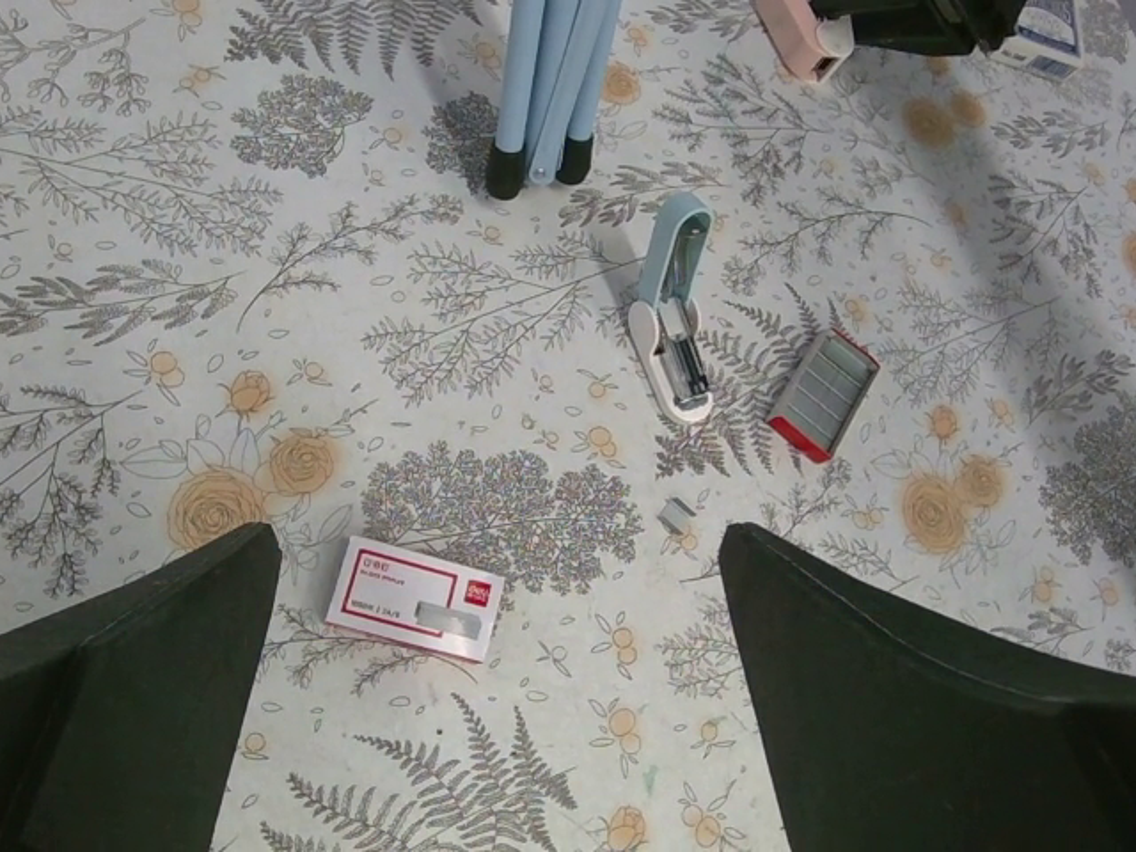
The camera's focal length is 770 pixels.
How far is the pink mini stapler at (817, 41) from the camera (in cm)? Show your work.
Actual size ≈ 4.9 cm
Opposite edges: (773, 41), (854, 41)
Size in pixels = 854 - 773 = 81 px
Distance = focal length × actual size / size in pixels = 770 × 4.9 / 81 = 46.6 cm
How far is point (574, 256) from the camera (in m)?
0.400
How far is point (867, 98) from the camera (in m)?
0.491
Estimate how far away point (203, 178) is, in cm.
35.9
